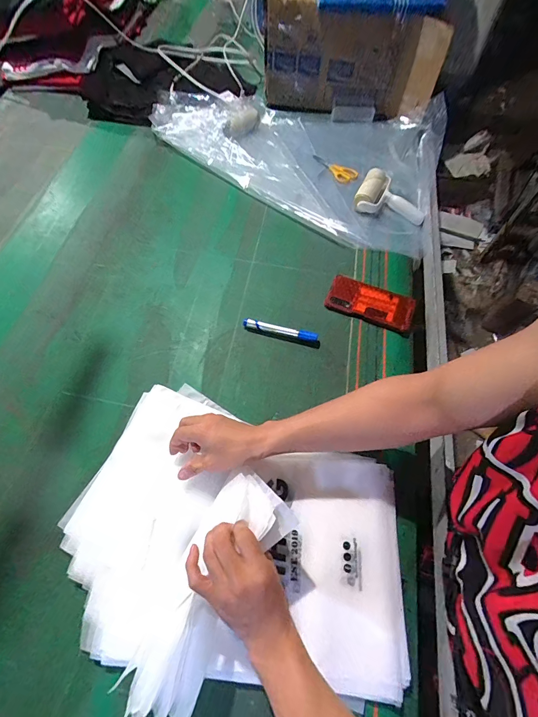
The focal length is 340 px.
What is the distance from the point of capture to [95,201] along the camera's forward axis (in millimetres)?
794

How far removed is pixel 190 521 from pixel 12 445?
0.323 metres

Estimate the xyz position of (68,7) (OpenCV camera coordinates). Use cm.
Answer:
(-51.4, -89.9, 86.4)

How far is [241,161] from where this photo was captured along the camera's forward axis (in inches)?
32.68

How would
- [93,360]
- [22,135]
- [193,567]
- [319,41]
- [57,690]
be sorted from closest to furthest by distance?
[193,567], [57,690], [93,360], [319,41], [22,135]

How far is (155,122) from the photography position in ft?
2.924

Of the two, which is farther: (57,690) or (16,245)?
(16,245)

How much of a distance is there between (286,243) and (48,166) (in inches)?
25.50

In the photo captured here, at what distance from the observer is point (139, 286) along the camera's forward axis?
679mm

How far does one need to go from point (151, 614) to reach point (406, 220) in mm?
854

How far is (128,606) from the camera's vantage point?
43.8 cm

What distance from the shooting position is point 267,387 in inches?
23.04

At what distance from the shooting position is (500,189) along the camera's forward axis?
2.286 m

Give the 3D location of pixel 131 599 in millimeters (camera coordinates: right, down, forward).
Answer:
(-181, 316, 442)

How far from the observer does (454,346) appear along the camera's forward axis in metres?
1.747

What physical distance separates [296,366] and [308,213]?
0.374 m

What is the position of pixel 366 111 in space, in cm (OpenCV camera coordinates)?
(25.7, -65.5, 89.4)

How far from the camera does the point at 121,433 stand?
55.4cm

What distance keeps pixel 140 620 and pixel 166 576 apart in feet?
0.177

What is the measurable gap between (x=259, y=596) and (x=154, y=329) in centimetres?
46.6

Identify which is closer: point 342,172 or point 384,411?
point 384,411

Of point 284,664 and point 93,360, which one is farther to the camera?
point 93,360

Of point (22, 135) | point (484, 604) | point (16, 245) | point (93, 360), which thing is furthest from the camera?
point (22, 135)
